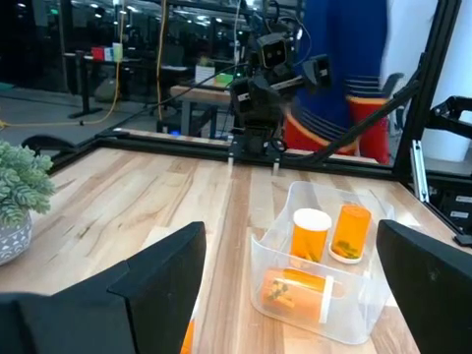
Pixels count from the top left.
**Suppose the image is mirrored across its vertical midline. Is the plant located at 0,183 then left or right of centre?**
Right.

**If I nudge the white cap located at 313,219 away from the plant, which way does it travel in the photo, right or left?**
Right.

